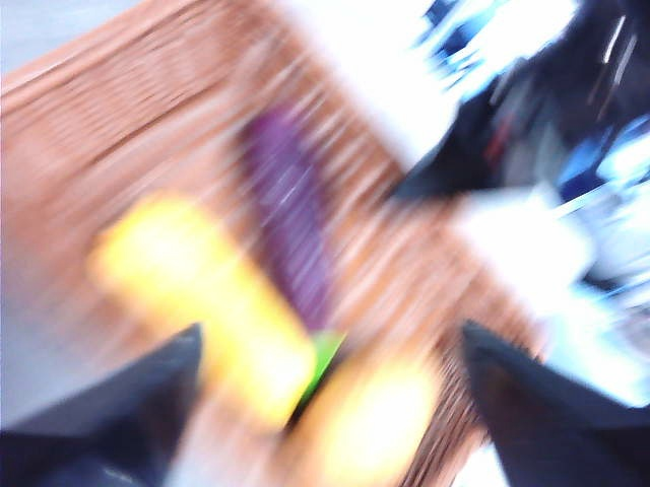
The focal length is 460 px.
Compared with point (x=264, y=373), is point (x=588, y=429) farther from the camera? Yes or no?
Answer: no
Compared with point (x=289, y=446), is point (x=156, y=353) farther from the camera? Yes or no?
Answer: yes
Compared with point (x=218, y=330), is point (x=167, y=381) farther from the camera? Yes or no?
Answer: no
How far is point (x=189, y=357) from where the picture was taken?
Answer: 103mm
